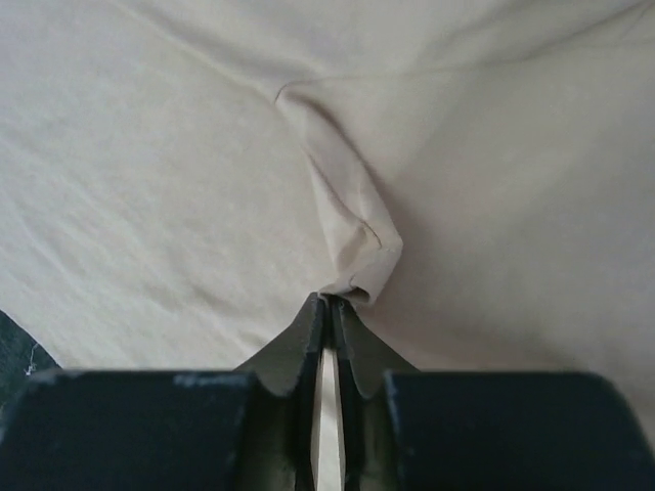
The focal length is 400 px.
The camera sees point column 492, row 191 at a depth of 14.7 cm.
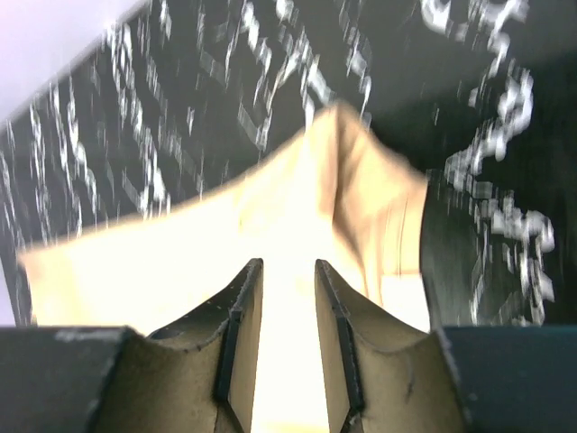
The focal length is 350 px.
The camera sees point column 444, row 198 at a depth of 22.1 cm.
